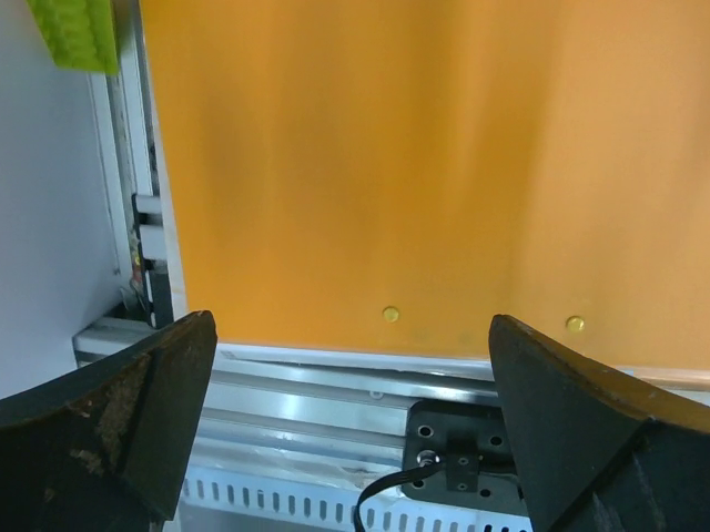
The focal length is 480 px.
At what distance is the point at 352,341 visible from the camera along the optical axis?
25.1 cm

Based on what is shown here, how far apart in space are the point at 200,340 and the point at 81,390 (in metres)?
0.050

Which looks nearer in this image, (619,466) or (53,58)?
(619,466)

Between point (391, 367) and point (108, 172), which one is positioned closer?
point (391, 367)

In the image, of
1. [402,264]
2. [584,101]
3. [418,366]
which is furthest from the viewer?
[418,366]

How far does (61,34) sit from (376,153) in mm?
157

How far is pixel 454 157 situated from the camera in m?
0.210

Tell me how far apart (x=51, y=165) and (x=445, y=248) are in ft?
0.724

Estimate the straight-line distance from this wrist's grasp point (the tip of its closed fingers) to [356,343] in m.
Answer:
0.104

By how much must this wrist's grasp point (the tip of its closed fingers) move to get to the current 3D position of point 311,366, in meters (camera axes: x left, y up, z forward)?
(0.024, -0.040, 0.135)

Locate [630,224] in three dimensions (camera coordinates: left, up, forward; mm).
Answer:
(-116, 18, 203)

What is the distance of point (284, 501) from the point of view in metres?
0.324

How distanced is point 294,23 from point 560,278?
6.42 inches

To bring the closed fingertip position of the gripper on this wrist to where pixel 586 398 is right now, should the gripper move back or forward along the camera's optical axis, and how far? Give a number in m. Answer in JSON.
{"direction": "back", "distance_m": 0.061}

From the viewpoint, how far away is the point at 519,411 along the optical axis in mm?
123

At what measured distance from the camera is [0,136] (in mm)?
228

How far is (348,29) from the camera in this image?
20.1 centimetres

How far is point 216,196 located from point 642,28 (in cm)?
19.6

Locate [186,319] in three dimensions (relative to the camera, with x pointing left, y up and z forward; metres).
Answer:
(0.047, -0.015, 0.133)

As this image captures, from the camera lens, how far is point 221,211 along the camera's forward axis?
0.244m

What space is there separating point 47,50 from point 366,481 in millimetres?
308

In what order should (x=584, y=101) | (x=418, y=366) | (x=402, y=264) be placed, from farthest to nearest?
1. (x=418, y=366)
2. (x=402, y=264)
3. (x=584, y=101)

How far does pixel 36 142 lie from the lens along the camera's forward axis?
0.822 ft

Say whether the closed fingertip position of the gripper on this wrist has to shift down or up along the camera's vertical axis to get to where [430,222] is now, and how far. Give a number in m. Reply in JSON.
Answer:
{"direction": "up", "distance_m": 0.040}

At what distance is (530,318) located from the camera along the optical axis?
0.746 feet

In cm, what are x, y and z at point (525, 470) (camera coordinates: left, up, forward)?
(-4.2, -5.1, 11.9)

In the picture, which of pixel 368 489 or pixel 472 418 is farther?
pixel 368 489
